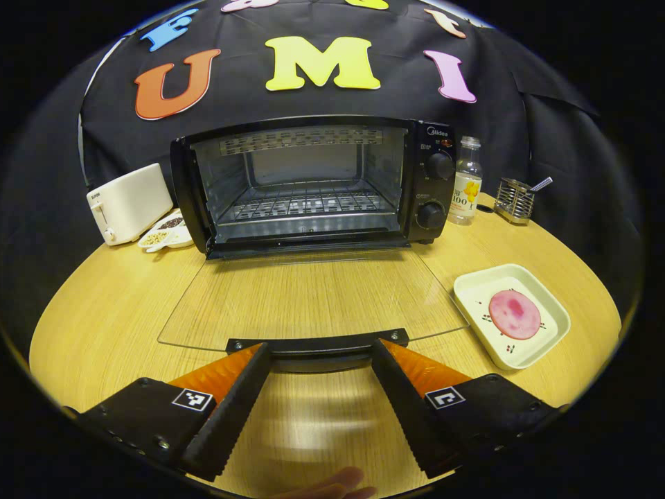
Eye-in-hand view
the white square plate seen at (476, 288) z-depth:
23.1 cm
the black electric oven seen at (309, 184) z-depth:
44.0 cm
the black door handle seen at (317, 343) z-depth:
15.3 cm
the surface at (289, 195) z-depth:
40.2 cm
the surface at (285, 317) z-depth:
20.7 cm
